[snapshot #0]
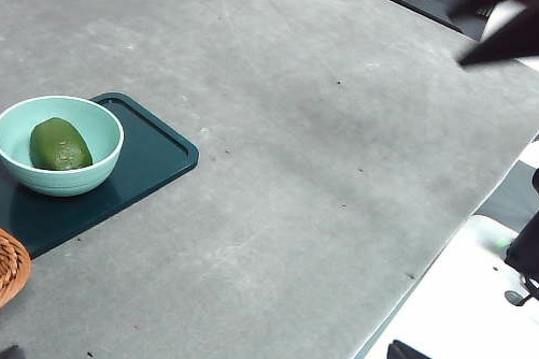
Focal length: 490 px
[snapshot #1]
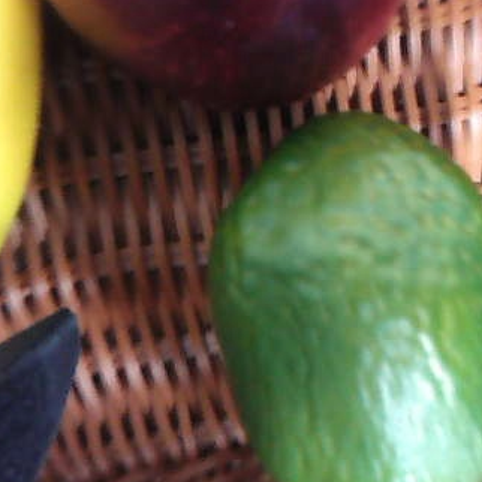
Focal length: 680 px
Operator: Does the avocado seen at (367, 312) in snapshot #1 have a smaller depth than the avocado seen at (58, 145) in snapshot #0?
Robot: yes
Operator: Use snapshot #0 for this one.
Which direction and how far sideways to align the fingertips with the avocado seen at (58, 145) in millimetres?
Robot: left by 150
